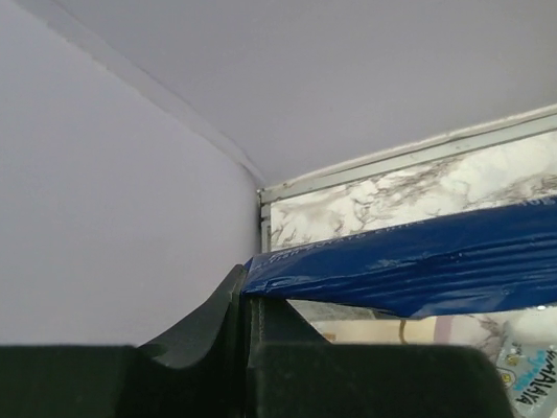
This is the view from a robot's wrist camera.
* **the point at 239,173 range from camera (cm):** 70.1
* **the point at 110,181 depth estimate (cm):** 43.8
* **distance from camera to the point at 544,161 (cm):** 54.5
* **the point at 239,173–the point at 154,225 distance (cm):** 24.8
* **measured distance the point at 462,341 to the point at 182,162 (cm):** 42.8
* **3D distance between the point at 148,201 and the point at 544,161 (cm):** 51.2
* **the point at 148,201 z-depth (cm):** 48.4
